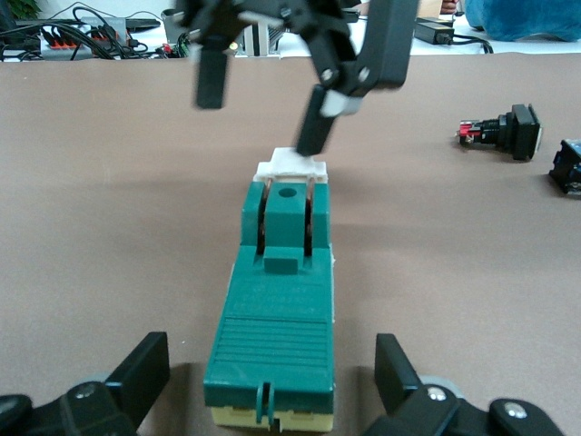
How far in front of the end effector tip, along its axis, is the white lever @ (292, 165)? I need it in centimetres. The white lever @ (292, 165): 3.9 centimetres.
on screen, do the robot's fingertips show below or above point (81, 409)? In the photo, the robot's fingertips are above point (81, 409).
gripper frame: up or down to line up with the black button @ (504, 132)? Move up.
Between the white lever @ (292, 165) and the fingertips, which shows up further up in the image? The white lever @ (292, 165) is further up in the image.
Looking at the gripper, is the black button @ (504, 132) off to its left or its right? The answer is right.
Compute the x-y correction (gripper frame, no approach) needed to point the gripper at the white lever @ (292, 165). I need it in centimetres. Go 1.0 centimetres to the right and 9.0 centimetres up.
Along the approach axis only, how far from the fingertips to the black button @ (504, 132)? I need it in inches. Something like 6.1 inches.
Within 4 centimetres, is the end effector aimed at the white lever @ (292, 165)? no
